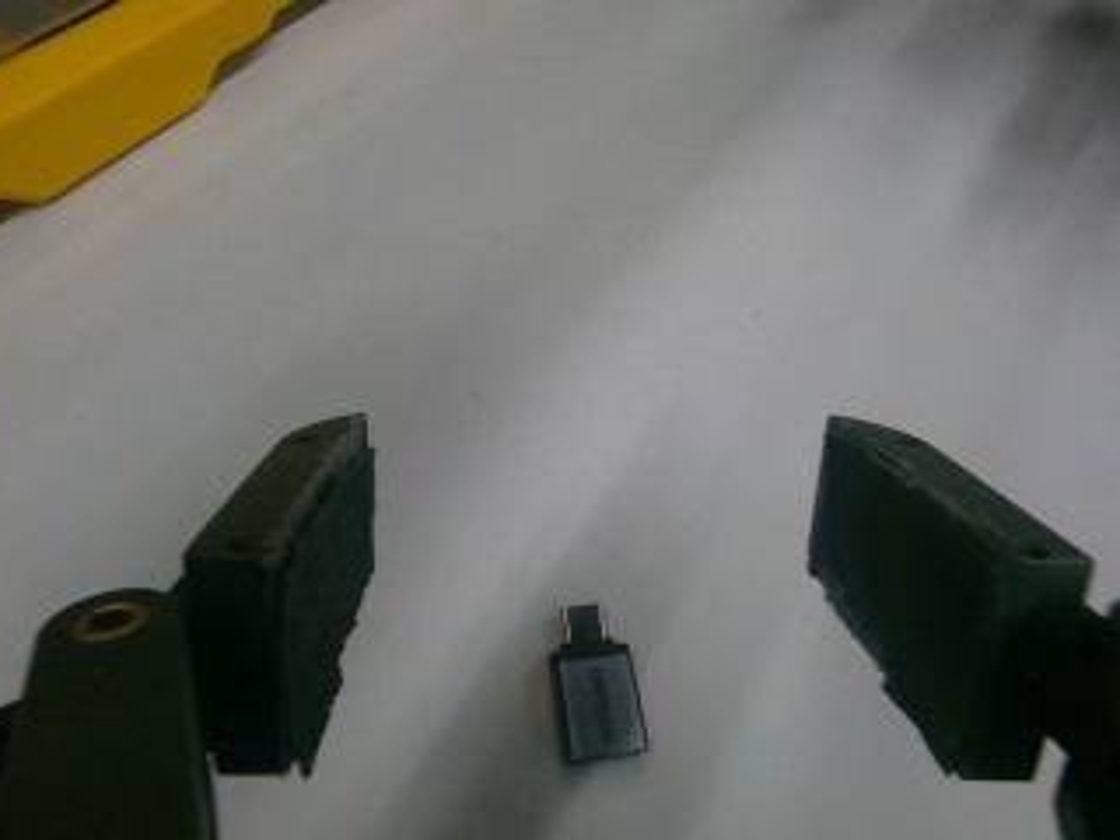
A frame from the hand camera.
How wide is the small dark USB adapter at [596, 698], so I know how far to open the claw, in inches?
0.6

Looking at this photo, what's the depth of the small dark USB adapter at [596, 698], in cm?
13.3

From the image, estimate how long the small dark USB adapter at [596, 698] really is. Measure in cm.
2.6

